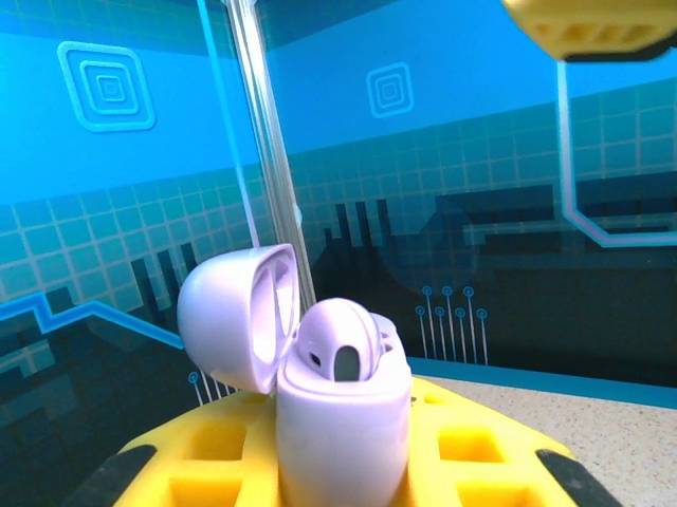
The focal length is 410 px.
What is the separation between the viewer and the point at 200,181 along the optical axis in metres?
0.689

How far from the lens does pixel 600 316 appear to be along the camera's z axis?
593mm

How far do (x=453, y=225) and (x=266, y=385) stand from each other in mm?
642

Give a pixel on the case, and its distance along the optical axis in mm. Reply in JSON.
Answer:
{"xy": [345, 421], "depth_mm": 52}

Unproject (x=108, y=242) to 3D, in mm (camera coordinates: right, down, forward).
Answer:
(-316, -14, 562)

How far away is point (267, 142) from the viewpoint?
791 mm

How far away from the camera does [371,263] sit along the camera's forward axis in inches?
30.55

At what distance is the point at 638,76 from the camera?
0.495m

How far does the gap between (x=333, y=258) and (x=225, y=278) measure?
0.752 meters

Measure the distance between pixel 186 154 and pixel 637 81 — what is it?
0.638 m

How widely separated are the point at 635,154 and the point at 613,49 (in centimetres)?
45.8

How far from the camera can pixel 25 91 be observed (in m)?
0.488

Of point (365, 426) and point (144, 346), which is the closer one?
point (365, 426)

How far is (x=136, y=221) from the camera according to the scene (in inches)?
23.51

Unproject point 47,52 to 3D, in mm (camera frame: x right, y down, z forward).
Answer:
(-363, -250, 507)

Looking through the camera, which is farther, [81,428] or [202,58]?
[202,58]

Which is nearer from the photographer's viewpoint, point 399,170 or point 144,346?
point 144,346

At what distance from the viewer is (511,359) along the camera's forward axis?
684mm
